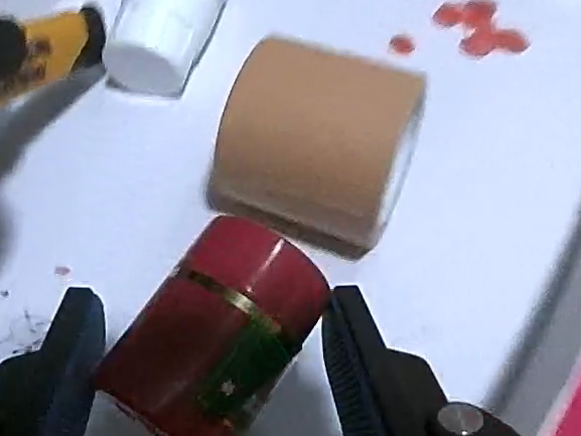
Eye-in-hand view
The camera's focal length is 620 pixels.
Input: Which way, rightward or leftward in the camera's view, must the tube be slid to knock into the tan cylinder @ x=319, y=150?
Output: Rightward
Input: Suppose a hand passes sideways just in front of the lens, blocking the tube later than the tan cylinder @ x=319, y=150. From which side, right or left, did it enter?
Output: Right
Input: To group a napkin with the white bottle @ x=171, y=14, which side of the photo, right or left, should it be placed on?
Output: Left
